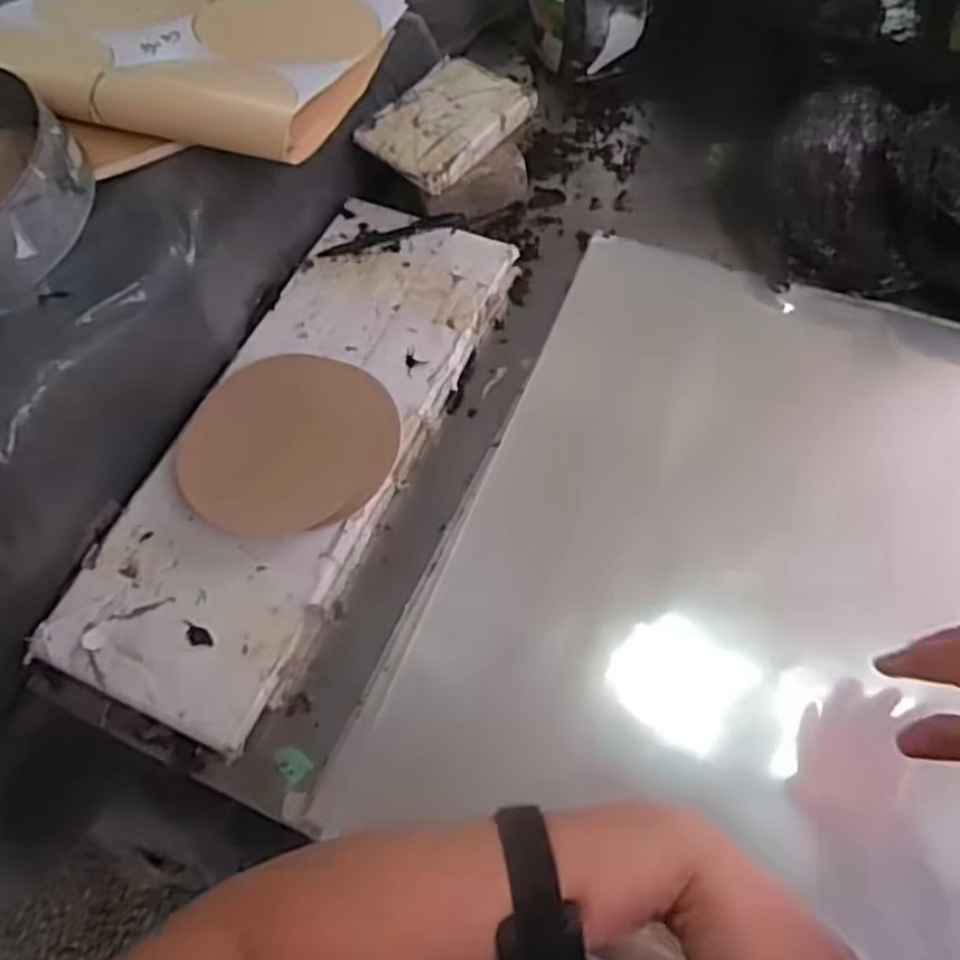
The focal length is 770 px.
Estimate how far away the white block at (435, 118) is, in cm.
70.8
